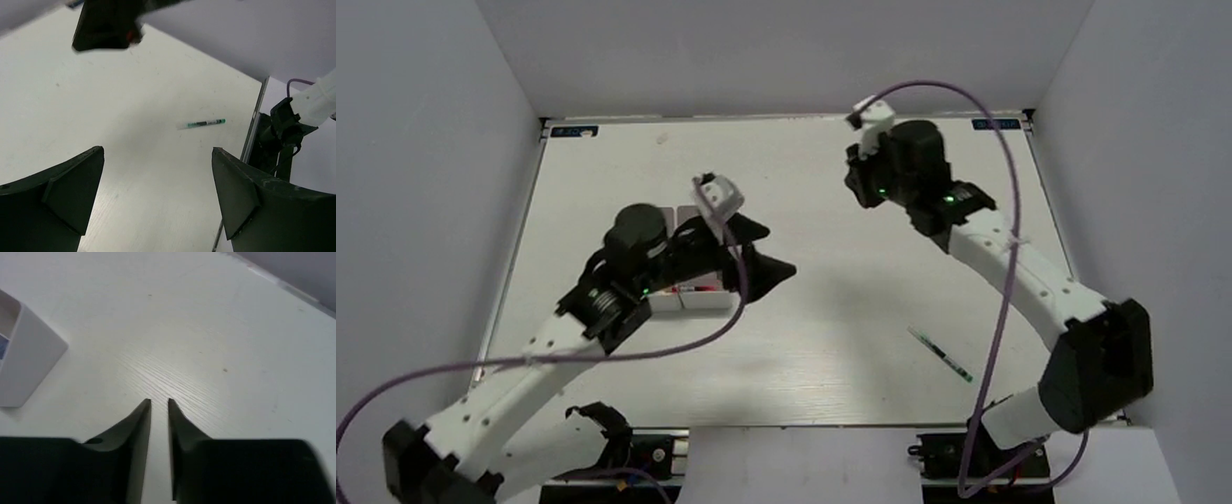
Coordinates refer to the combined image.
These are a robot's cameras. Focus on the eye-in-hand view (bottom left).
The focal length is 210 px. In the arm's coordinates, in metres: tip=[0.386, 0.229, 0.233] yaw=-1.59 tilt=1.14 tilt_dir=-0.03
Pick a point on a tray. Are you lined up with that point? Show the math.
Tray: at (29, 357)
Where the gripper would land if lowered straight down: (161, 421)
Error right in the image ≈ -0.199 m
Error up in the image ≈ 0.087 m
Image right, in the arm's axes = (cos(yaw), sin(yaw)) = (cos(-1.59), sin(-1.59)) = (-0.019, -1.000)
Image up, in the arm's axes = (-sin(yaw), cos(yaw)) = (1.000, -0.019)
Move = error right · image right + error up · image up = -0.199 · (-0.019, -1.000) + 0.087 · (1.000, -0.019) = (0.091, 0.197) m
Target = tip + move = (0.386, 0.229) + (0.091, 0.197) = (0.477, 0.426) m
Length of the move = √(0.091² + 0.197²) = 0.217 m
Lined up (within 0.02 m)? 0.217 ≥ 0.02, so no
